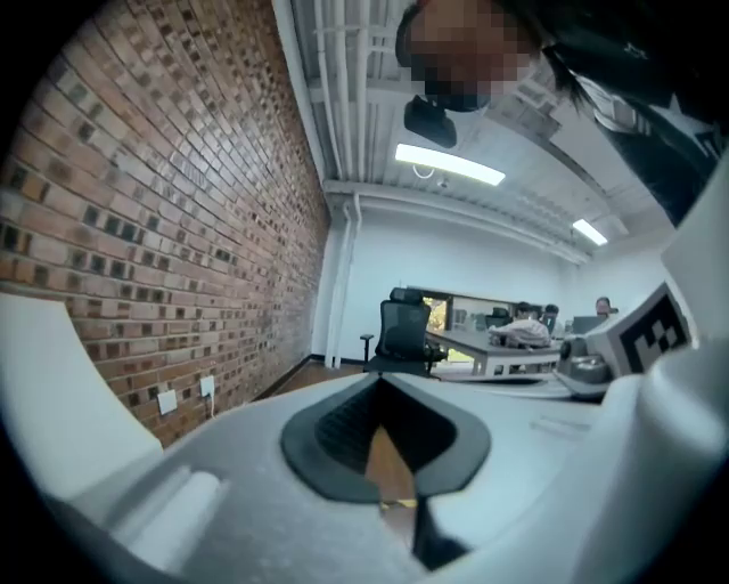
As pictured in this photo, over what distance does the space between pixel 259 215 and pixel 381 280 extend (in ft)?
6.003

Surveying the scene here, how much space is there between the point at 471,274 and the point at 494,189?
1411mm

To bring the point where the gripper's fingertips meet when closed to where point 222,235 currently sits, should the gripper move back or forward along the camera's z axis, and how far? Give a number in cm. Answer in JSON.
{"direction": "forward", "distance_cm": 54.1}

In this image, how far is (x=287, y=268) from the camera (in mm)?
1426

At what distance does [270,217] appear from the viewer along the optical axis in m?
1.028

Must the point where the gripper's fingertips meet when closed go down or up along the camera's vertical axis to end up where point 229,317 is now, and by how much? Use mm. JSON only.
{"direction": "down", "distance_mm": 106}

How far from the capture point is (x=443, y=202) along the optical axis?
2.119 m

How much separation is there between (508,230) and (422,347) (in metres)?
2.471

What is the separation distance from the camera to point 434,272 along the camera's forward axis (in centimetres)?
261.5

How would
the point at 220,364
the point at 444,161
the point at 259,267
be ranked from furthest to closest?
the point at 444,161 → the point at 259,267 → the point at 220,364

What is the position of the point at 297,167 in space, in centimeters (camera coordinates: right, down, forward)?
(-62.9, -102.9, 121.0)

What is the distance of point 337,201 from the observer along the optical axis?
7.026 ft

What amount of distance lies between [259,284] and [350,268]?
1417mm

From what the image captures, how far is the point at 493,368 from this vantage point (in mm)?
634

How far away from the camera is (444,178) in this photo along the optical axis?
1.694m

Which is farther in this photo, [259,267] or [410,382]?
[259,267]

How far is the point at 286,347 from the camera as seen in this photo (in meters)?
1.543

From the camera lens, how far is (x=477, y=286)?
2.687 metres

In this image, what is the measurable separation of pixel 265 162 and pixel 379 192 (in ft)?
4.883

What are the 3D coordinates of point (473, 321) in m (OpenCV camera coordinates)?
(1.861, 0.604, 2.862)

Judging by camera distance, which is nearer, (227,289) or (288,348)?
(227,289)

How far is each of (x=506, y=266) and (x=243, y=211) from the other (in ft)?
12.585

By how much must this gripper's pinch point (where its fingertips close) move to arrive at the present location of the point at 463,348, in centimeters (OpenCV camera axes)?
(50.2, 28.4, 75.7)

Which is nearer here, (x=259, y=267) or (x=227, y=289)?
(x=227, y=289)

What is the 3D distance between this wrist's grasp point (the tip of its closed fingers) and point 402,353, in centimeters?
152.2

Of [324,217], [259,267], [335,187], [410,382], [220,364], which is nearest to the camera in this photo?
[410,382]

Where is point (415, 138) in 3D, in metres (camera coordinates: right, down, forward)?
(0.498, -1.732, 1.577)
